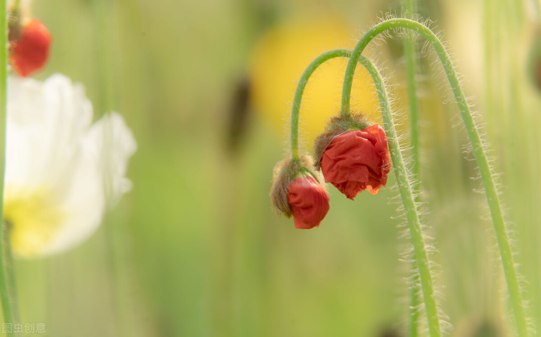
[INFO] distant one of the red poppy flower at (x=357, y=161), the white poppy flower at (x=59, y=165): The white poppy flower
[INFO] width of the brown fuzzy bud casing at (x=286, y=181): 13mm
